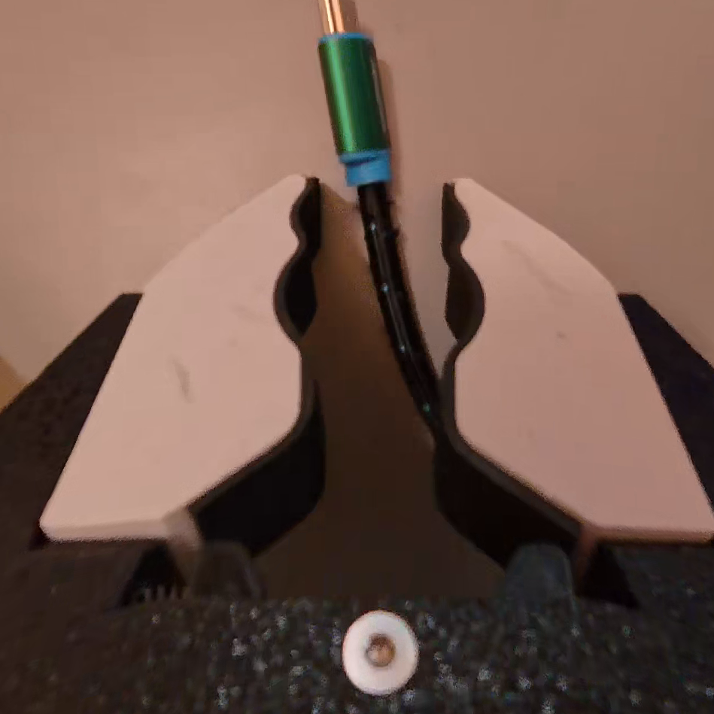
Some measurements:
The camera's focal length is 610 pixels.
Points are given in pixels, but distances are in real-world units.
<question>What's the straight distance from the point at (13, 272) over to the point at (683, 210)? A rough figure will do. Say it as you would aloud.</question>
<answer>Six inches</answer>
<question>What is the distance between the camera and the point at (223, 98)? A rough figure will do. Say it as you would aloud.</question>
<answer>Five inches</answer>
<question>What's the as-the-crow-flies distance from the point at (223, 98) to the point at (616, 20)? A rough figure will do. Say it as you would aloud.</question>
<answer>Four inches</answer>
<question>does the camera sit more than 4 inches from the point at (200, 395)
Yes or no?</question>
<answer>No</answer>
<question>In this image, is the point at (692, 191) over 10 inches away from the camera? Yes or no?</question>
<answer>No</answer>
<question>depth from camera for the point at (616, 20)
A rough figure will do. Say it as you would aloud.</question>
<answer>Five inches</answer>
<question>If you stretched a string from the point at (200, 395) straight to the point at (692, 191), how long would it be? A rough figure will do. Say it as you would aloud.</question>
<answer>Five inches</answer>
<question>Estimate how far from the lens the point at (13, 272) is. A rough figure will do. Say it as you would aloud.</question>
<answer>Six inches</answer>
